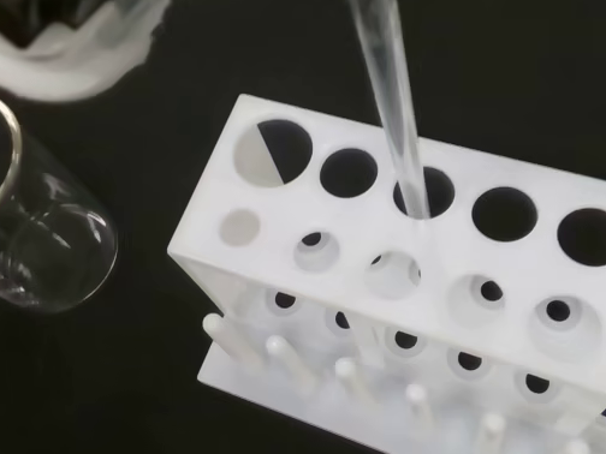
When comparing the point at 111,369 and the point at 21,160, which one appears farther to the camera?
the point at 111,369

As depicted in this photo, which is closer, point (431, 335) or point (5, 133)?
point (431, 335)

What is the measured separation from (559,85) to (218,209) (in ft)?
0.65

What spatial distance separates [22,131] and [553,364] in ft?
0.71

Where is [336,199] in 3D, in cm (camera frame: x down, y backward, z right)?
(-1.0, -26.7, 1.2)

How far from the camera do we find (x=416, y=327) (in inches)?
9.61

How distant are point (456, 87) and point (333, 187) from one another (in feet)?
0.27

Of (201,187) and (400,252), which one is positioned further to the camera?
(201,187)

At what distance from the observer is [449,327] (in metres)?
0.24

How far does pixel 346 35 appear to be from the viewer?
407 millimetres

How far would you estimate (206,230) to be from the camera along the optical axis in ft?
0.89

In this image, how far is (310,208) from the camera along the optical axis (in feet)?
0.88

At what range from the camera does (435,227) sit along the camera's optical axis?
256 mm

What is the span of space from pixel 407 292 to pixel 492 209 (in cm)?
5.9

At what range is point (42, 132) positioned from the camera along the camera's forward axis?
1.371ft

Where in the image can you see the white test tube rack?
(427, 340)

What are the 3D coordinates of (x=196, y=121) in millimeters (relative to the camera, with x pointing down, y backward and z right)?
(-58, -402, -58)

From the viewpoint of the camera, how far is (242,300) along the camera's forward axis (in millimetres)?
346
